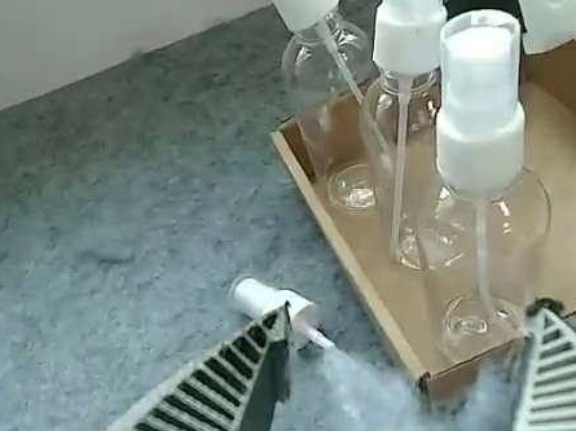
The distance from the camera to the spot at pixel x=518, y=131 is 147 mm.
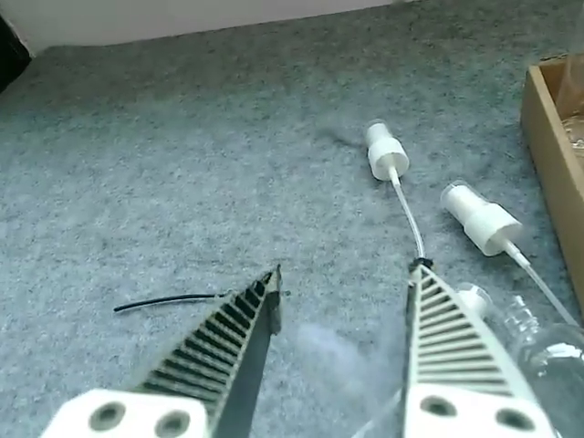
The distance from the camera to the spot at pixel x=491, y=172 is 248 mm.
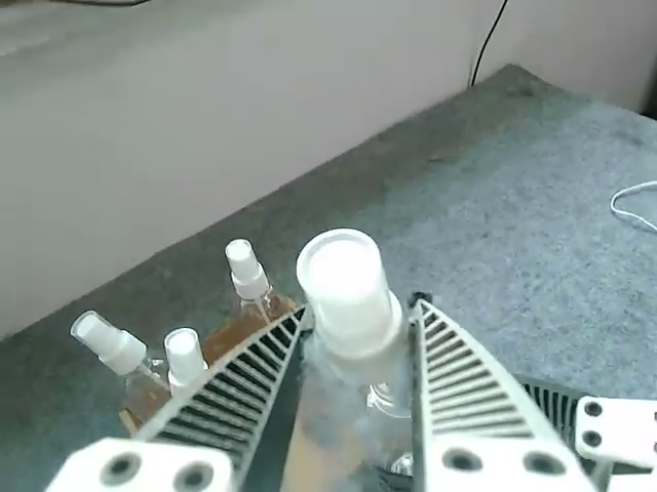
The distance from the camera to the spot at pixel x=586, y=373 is 361 mm.
